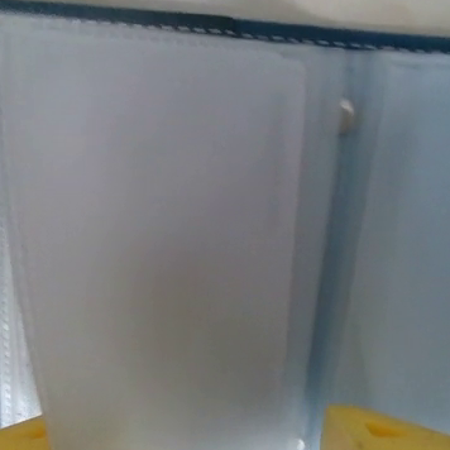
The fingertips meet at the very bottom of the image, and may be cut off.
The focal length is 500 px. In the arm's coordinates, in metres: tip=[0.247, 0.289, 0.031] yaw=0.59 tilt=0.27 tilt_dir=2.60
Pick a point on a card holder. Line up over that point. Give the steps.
Card holder: pixel (214, 261)
Where the gripper would land: (217, 396)
Error right in the picture ≈ -0.001 m
Error up in the picture ≈ 0.029 m
Picture right, in the arm's axes = (cos(yaw), sin(yaw)) = (cos(0.59), sin(0.59)) = (0.831, 0.556)
Picture up, in the arm's axes = (-sin(yaw), cos(yaw)) = (-0.556, 0.831)
Move = error right × picture right + error up × picture up = -0.001 × (0.831, 0.556) + 0.029 × (-0.556, 0.831) = (-0.017, 0.024) m
New position = tip + move = (0.247, 0.289) + (-0.017, 0.024) = (0.230, 0.313) m
Distance to move = √((-0.017)² + 0.024²) = 0.029 m
Already lined up (within 0.02 m)? 0.029 ≥ 0.02, so no
